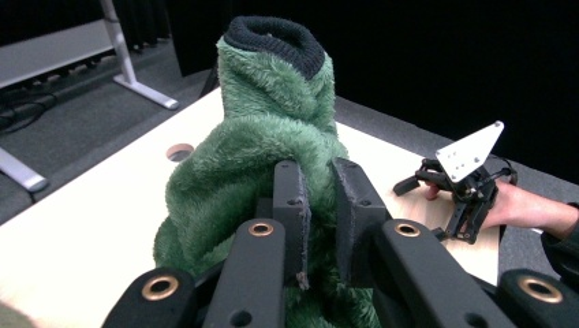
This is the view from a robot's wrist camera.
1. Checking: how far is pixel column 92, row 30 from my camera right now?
around 60 inches
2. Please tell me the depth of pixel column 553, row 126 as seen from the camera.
around 40 inches
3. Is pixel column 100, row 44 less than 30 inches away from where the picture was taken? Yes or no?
no
